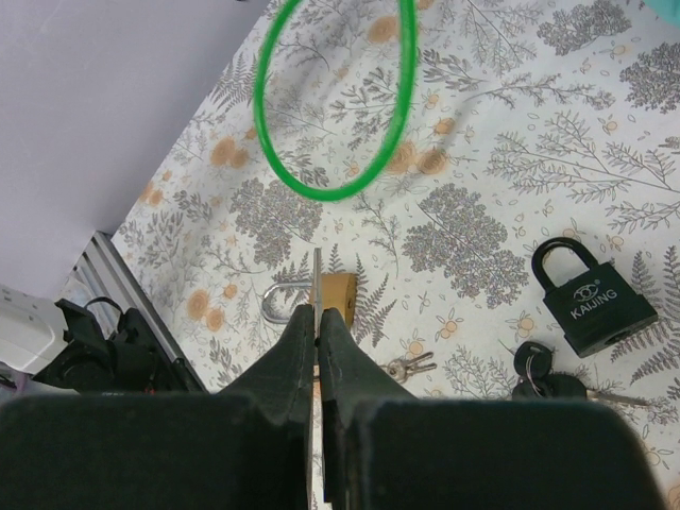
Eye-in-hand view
**Which would be the incorrect pick if the instruction was 'take the one on the right in this view', the key near (x=403, y=367) or the black padlock?**
the key

**With x increasing to the right across the image, is the x-coordinate of the key near (x=403, y=367) greater than that of the black padlock?**
no

